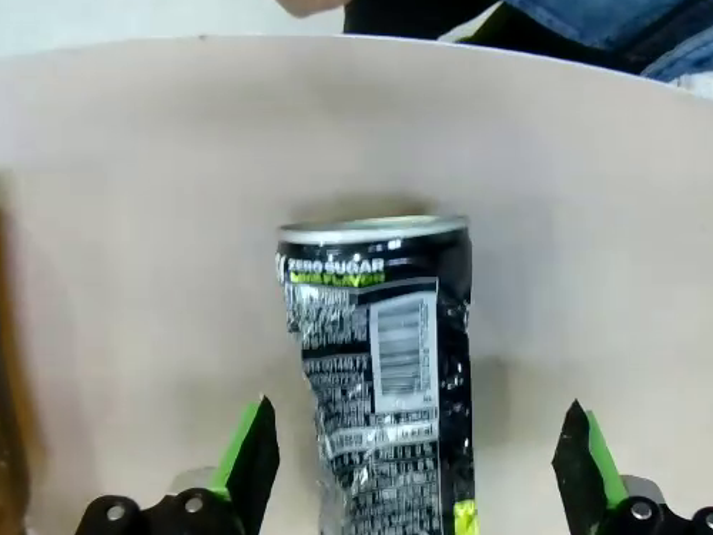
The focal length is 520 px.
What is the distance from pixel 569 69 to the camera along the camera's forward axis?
0.16 m

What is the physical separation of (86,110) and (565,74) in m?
0.16

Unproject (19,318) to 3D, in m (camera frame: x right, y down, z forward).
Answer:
(-0.123, 0.017, 0.160)

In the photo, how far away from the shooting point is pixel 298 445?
0.17m

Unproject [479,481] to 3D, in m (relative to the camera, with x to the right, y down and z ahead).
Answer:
(0.045, 0.078, 0.174)

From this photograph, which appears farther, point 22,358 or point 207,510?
point 22,358

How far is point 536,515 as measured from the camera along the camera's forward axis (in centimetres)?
17.8

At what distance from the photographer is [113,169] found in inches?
6.09

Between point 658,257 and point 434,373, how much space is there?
106 millimetres

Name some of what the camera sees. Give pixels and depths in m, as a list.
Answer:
- dark can [378,401]: 0.122 m

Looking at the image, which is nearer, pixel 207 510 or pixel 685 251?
pixel 207 510

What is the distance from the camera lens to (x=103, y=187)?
155 millimetres

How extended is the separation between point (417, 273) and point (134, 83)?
0.11 meters

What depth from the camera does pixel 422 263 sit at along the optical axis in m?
0.11

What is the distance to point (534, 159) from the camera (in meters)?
0.16

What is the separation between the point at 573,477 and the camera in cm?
11.9

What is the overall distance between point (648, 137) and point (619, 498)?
12.6cm
